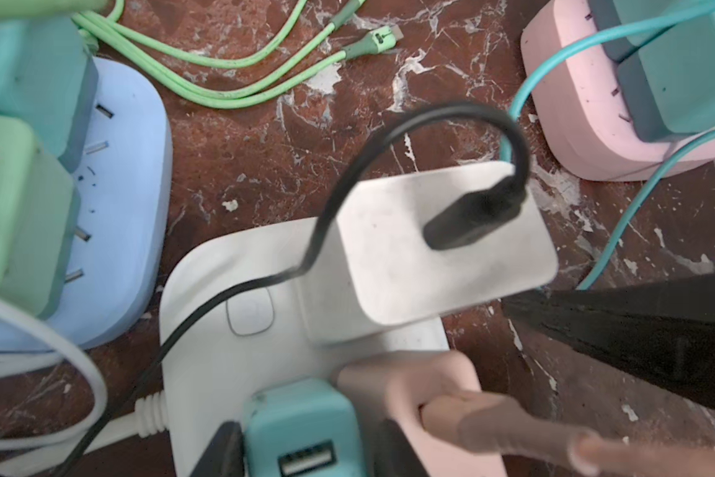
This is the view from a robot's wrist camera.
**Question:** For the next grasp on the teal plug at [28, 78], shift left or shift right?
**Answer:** Looks like left.

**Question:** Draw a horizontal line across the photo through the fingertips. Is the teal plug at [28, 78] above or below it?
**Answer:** In the photo, the teal plug at [28, 78] is above the fingertips.

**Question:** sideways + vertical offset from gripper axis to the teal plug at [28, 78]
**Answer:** Shift 6.9 centimeters to the left and 6.8 centimeters up.

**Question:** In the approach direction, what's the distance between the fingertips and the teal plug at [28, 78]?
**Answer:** Roughly 4.6 centimeters ahead of the tips.

